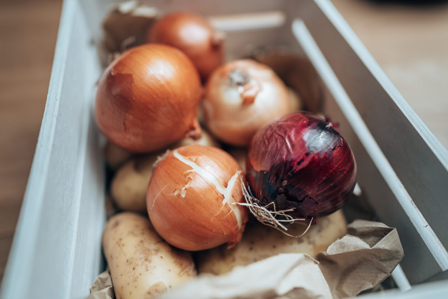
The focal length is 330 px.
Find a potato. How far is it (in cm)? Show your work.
Position in the image: (273, 244)
Opposite edges: (197, 264), (346, 225)
Apparent span = √((346 − 197)² + (264 − 225)²) = 154 px
Real span ≈ 11.2 cm
Distance = focal length × real span / apparent span = 330 × 11.2 / 154 = 24.0 cm
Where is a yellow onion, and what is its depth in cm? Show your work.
Position in the image: (148, 98)
Opposite edges: (109, 140), (188, 58)
Apparent span = √((188 − 109)² + (140 − 58)²) = 114 px
Real span ≈ 8.3 cm
Distance = focal length × real span / apparent span = 330 × 8.3 / 114 = 24.0 cm
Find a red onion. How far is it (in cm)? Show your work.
Position in the image: (300, 167)
Opposite edges: (250, 142), (351, 192)
Apparent span = √((351 − 250)² + (192 − 142)²) = 113 px
Real span ≈ 7.0 cm
Distance = focal length × real span / apparent span = 330 × 7.0 / 113 = 20.4 cm
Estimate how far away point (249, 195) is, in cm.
22.1
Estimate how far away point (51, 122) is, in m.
0.195
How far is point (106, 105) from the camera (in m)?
0.238
